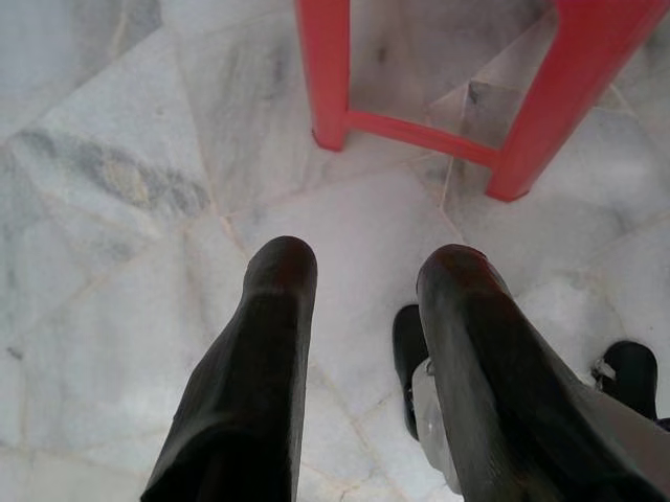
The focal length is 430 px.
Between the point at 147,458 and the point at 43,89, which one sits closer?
the point at 147,458

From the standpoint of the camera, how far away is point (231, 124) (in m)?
0.698

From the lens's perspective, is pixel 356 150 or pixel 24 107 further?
pixel 24 107

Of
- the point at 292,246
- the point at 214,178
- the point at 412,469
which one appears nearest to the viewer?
the point at 292,246

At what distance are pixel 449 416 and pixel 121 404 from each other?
0.738 metres

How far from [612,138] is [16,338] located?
101.3cm

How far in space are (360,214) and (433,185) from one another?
4.73 inches

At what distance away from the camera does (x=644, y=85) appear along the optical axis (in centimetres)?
62.7

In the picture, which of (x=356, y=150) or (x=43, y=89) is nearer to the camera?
(x=356, y=150)

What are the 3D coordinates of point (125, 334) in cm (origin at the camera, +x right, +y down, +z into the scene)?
(-34.8, 13.7, 69.3)

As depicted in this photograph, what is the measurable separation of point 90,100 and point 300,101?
37.9 centimetres

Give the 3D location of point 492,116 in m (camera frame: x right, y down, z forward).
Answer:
(0.237, -0.205, 0.644)

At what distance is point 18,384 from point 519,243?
0.847m

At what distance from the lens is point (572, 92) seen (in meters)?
0.351

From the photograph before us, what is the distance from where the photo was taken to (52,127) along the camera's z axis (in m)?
0.746

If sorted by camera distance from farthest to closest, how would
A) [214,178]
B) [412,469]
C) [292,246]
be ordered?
[214,178] > [412,469] > [292,246]

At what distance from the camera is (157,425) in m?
0.673

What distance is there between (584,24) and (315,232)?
0.449 metres

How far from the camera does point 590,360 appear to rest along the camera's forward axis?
605mm

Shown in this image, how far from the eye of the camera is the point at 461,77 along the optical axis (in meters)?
0.654

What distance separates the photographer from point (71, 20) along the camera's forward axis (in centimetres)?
76.3

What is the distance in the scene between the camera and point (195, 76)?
71.6cm

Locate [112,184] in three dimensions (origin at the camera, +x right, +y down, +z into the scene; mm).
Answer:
(-382, -113, 718)
